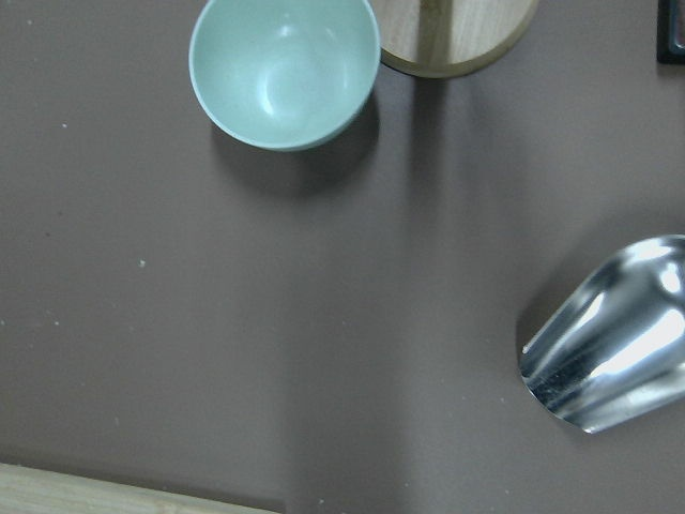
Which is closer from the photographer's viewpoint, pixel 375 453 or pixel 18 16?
pixel 375 453

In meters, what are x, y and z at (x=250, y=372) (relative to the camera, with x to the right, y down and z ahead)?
(-0.072, 0.090, 0.383)

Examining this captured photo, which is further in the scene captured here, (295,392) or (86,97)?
(86,97)

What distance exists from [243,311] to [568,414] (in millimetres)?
246

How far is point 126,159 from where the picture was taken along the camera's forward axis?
0.410 meters

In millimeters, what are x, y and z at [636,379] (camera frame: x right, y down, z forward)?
(191, 81, 322)

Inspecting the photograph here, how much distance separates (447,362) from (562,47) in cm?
25.1

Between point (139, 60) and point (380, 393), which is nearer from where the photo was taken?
point (380, 393)

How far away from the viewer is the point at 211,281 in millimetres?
393

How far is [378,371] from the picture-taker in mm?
370

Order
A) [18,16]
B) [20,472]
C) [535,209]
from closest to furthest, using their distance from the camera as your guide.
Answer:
[535,209]
[20,472]
[18,16]

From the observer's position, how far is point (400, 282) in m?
0.373

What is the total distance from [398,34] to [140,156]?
0.229 metres

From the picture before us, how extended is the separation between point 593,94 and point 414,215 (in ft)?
0.519

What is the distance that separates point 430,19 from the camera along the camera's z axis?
375mm

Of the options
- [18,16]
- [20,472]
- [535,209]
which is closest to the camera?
[535,209]

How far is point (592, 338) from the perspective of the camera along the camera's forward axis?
329 mm

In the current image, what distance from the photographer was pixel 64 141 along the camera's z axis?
41.9cm

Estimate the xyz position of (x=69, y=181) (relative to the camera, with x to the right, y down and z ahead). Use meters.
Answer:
(-0.231, -0.062, 0.415)

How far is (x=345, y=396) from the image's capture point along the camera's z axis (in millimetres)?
371

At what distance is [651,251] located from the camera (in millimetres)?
320

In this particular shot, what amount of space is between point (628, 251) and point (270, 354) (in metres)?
0.262

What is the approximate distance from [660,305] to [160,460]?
1.244ft
